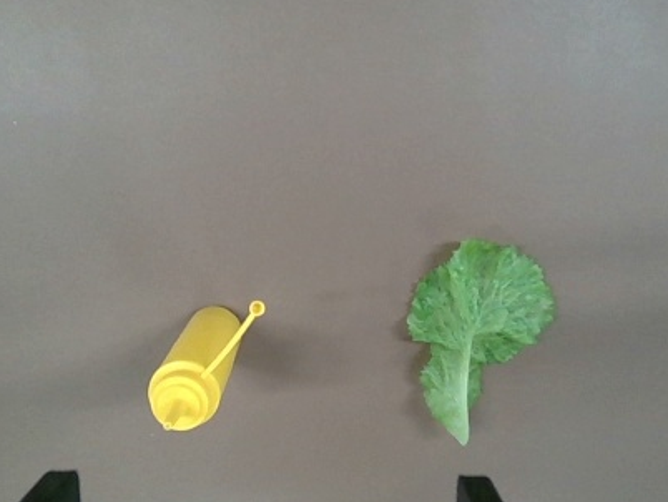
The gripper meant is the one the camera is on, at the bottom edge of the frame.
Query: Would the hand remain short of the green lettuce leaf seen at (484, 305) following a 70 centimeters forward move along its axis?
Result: No
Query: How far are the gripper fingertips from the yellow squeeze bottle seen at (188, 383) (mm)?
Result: Approx. 261 millimeters
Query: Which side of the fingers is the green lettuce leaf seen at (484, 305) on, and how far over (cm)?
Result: Right by 15.5 centimeters
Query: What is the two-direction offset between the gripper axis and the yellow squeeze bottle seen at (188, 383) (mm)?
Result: Left by 69 millimeters and down by 50 millimeters
